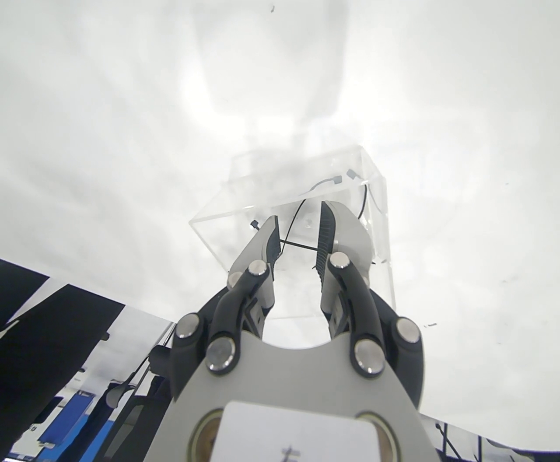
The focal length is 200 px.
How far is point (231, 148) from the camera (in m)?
0.118
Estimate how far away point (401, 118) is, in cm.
9.9
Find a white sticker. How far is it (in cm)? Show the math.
Location: (253, 432)
Edges: (218, 431), (376, 431)
Apparent size = 376 - 218 = 158 px
Physical size ≈ 3.6 cm
Distance from the camera = focal length × physical size / apparent size = 200 × 3.6 / 158 = 4.6 cm
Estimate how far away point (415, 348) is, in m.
0.064
